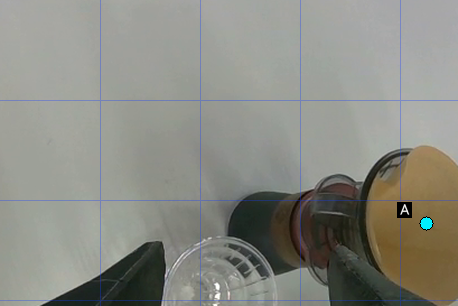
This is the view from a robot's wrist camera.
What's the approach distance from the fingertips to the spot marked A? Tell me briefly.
Approx. 9.6 cm.
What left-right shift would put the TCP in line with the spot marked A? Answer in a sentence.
That's 12.2 cm to the right.
